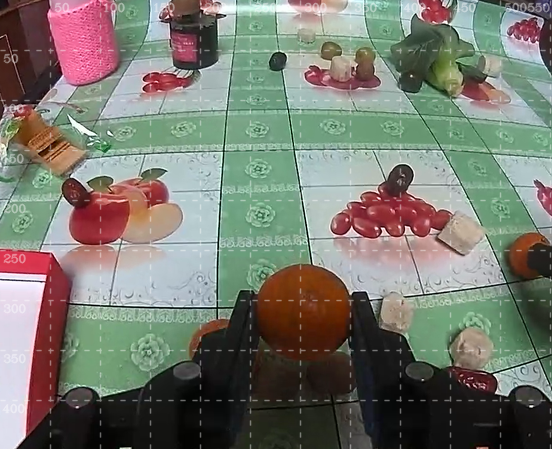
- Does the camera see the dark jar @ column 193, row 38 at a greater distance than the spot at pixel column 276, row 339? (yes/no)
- yes
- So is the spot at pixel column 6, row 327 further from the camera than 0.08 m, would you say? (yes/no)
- yes
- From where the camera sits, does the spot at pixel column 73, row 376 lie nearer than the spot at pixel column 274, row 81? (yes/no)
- yes
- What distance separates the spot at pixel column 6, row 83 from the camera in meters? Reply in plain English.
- Looks like 1.04 m.
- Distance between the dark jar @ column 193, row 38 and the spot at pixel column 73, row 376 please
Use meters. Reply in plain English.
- I'd say 0.35 m.
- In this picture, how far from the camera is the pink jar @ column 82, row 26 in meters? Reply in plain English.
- Maybe 0.32 m.
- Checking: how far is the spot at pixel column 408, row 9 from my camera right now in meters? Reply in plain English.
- Roughly 0.47 m.
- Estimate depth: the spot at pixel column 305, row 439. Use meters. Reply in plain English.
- It's roughly 0.16 m from the lens.
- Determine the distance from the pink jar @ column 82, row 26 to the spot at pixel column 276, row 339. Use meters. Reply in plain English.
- Roughly 0.39 m.
